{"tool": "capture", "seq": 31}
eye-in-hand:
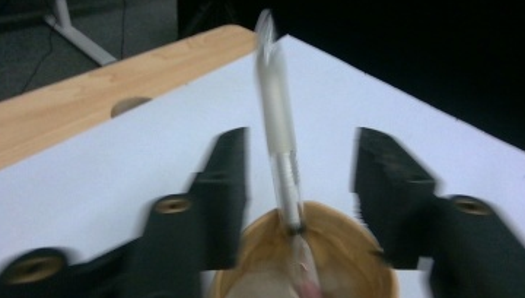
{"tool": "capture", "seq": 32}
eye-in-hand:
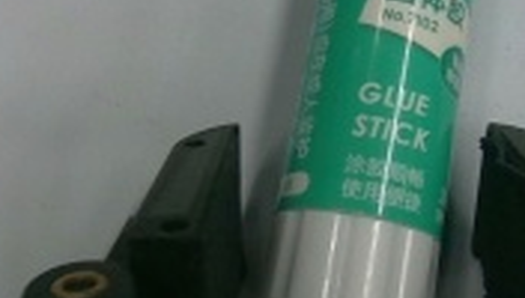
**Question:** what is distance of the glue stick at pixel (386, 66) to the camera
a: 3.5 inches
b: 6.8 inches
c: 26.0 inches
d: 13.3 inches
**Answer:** a

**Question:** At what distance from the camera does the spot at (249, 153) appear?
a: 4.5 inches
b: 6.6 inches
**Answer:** a

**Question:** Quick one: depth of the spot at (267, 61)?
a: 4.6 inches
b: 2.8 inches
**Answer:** a

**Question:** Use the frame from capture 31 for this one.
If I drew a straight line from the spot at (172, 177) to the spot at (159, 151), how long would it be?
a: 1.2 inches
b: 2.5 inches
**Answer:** a

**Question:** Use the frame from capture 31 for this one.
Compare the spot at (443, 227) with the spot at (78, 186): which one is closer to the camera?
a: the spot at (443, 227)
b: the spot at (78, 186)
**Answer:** a

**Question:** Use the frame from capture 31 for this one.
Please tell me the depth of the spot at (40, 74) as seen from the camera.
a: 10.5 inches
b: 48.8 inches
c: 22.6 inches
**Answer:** b

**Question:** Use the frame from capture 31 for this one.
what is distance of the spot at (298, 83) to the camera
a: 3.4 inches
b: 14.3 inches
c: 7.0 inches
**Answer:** b

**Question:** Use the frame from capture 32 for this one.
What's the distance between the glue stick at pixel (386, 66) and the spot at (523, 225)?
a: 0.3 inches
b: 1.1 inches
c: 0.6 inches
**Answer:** b

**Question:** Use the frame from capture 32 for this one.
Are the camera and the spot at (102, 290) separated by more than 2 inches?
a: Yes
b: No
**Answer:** a

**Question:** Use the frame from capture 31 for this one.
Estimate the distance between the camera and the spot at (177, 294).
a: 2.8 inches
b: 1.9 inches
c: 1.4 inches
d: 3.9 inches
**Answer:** b

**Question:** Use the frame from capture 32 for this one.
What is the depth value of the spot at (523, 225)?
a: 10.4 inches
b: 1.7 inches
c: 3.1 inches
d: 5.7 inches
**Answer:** c

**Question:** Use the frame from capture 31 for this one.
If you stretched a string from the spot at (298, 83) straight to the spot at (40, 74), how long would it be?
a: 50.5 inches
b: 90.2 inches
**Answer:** a

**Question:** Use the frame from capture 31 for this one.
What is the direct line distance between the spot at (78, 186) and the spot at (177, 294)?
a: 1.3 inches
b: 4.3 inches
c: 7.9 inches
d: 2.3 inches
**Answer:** c

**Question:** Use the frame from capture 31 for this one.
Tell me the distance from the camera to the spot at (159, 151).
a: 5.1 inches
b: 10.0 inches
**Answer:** b

